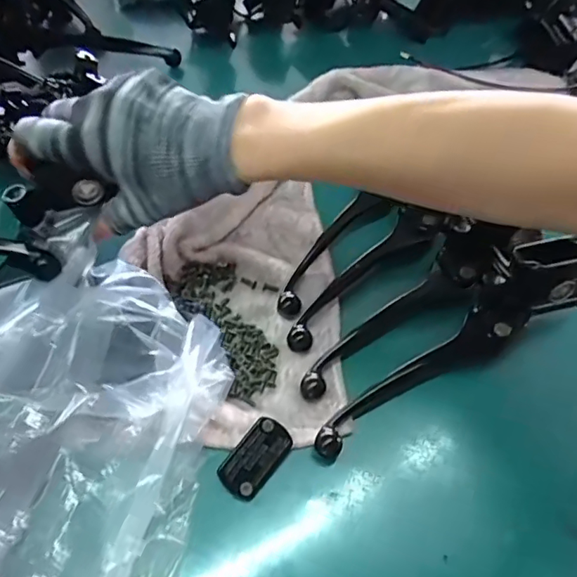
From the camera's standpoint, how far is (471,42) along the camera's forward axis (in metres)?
0.64

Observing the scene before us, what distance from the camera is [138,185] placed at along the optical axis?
29.7 cm

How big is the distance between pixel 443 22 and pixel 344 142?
0.42 metres

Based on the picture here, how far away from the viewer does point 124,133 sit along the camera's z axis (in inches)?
11.09

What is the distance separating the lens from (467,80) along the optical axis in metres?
0.53

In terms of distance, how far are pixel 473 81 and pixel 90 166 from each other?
1.309 ft

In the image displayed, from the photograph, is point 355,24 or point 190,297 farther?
point 355,24

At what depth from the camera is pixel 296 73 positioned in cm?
66.1

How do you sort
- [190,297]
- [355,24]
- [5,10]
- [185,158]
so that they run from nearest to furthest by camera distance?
[185,158], [190,297], [5,10], [355,24]

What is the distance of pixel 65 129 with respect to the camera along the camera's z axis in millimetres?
283

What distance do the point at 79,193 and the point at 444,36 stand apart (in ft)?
1.64

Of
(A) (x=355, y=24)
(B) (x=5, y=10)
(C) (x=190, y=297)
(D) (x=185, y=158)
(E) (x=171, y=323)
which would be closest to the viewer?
(D) (x=185, y=158)

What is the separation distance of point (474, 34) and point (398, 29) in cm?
8.7

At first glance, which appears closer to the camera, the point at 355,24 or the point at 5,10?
the point at 5,10

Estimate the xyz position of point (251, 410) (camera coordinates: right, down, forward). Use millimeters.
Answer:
(-25, 84, 355)

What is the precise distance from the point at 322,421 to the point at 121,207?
0.627 feet

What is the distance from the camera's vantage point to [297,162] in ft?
0.95

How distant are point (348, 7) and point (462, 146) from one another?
0.41 metres

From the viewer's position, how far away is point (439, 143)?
0.28 m

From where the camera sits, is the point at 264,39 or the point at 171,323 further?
the point at 264,39

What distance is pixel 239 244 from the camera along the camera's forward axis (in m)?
0.43

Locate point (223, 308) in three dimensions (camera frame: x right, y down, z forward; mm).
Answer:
(-50, 15, 399)

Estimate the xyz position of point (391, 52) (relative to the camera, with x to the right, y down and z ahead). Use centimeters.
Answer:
(12.2, -28.4, 64.9)
